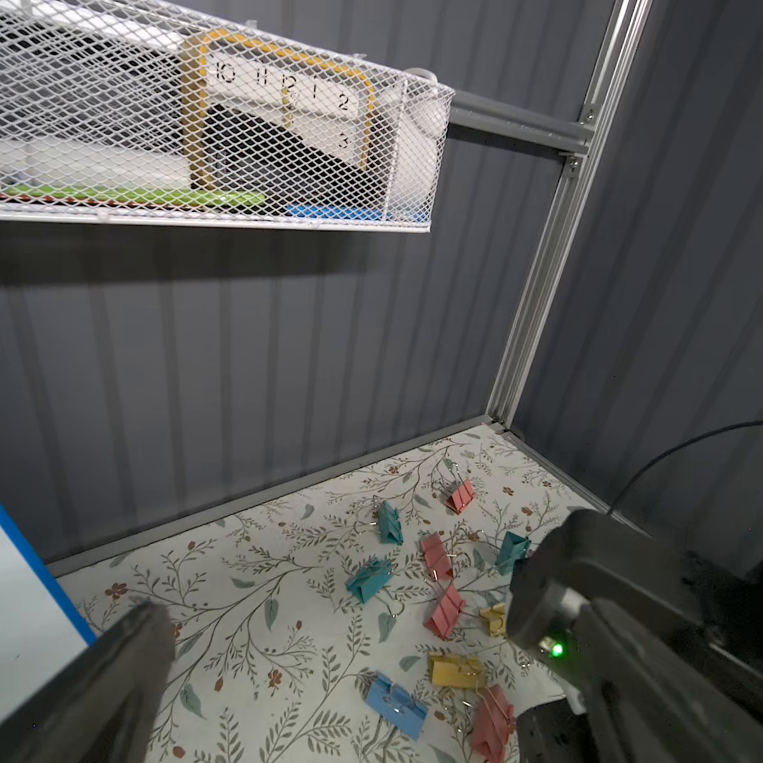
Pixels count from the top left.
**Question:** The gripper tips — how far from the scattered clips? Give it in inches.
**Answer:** 15.9 inches

